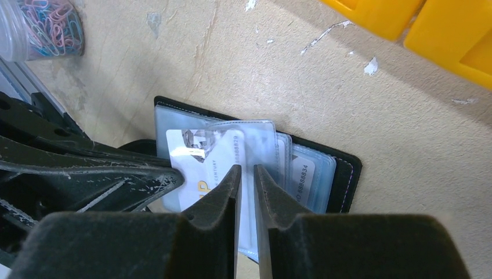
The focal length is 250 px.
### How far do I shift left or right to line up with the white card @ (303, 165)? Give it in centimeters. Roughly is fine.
Approximately 3 centimeters to the right.

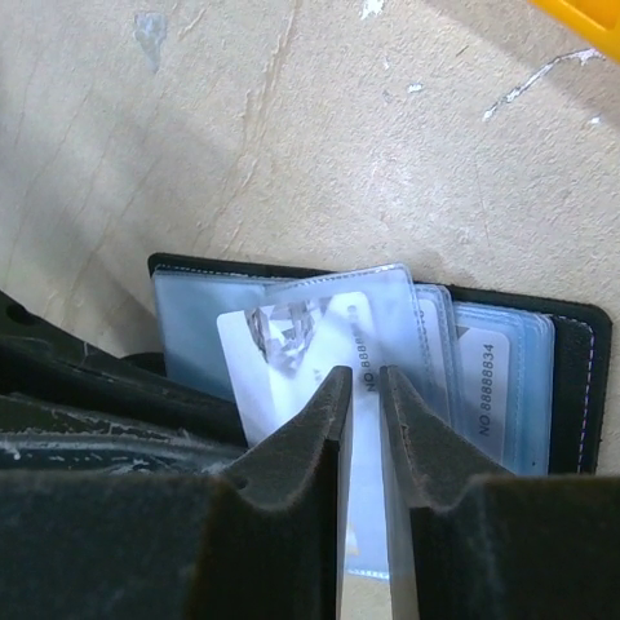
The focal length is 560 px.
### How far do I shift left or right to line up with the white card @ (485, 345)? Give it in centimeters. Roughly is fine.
Approximately 3 centimeters to the right.

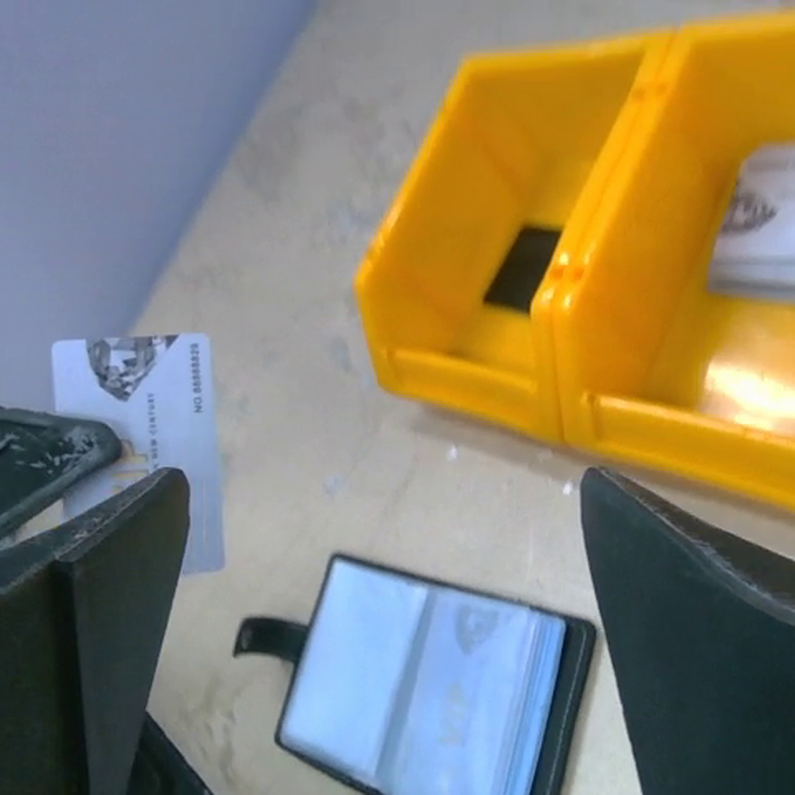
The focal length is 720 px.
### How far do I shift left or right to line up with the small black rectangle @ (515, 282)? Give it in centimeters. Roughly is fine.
Approximately 7 centimeters to the right.

